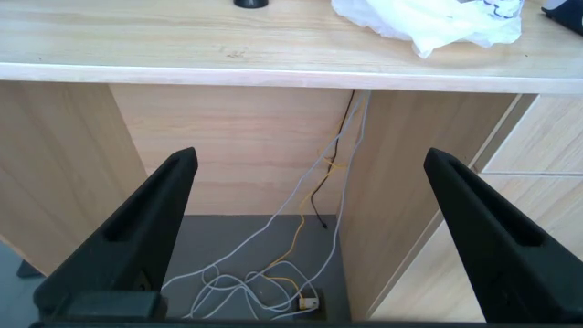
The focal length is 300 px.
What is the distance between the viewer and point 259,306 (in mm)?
1111

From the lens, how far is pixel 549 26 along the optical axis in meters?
0.447

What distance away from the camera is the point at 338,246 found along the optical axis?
1263 millimetres

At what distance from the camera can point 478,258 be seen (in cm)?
9.8

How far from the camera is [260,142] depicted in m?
1.062

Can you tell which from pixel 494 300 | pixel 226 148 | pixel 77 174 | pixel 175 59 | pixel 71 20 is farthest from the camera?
pixel 226 148

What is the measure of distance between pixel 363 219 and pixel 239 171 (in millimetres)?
490

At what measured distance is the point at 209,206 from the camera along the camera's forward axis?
131.3 cm

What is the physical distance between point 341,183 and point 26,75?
1.041 m

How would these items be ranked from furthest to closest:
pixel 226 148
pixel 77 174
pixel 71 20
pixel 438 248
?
1. pixel 226 148
2. pixel 77 174
3. pixel 438 248
4. pixel 71 20

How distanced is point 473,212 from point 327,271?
3.850ft

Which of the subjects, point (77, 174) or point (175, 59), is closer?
point (175, 59)

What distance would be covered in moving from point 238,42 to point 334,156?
79.2 centimetres

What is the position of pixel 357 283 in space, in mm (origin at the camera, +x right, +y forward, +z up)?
(227, 1029, -408)

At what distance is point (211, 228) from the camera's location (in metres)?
1.309

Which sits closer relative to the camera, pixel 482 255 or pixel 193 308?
pixel 482 255

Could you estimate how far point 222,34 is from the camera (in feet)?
1.250

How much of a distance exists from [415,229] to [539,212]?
202 mm

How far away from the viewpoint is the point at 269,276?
1.181m

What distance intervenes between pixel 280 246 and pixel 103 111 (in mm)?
798

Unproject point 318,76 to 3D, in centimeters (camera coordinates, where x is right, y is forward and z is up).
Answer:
(2.8, 31.6, 9.0)

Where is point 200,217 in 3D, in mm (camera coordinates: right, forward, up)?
(-398, 1342, -239)

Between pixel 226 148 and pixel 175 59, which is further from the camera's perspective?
pixel 226 148
